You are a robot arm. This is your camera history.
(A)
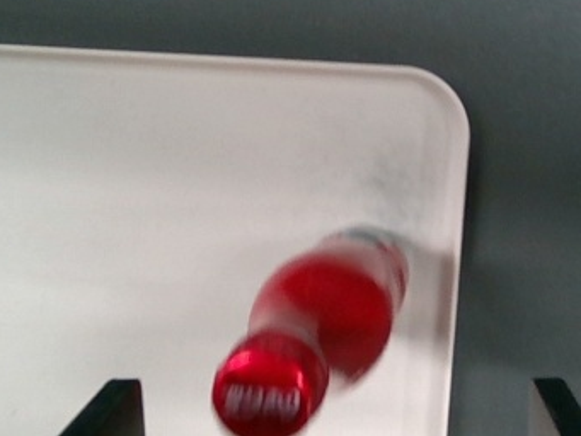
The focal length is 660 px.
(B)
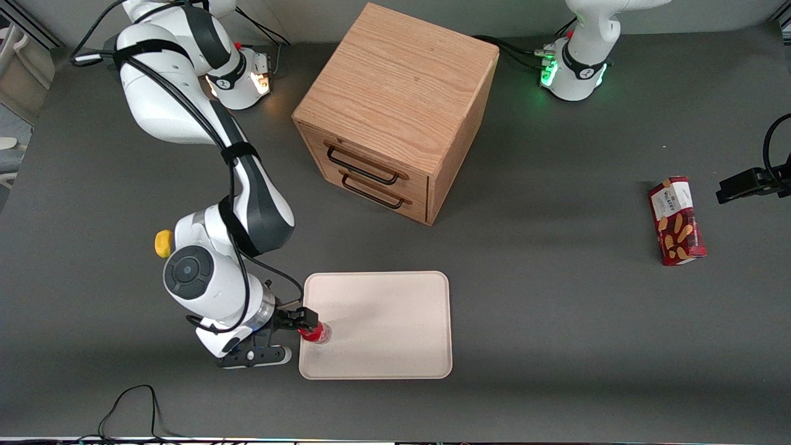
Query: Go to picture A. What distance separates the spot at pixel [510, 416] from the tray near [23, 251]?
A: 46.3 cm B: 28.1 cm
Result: B: 28.1 cm
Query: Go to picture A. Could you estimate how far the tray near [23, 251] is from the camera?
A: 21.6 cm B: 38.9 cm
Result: B: 38.9 cm
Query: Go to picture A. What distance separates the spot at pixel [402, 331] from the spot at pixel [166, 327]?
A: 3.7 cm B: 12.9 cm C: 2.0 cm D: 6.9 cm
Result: B: 12.9 cm
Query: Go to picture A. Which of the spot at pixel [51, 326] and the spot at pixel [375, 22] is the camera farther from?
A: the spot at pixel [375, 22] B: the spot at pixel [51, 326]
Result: B: the spot at pixel [51, 326]
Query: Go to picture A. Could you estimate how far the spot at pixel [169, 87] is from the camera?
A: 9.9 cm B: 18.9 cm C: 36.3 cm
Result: C: 36.3 cm
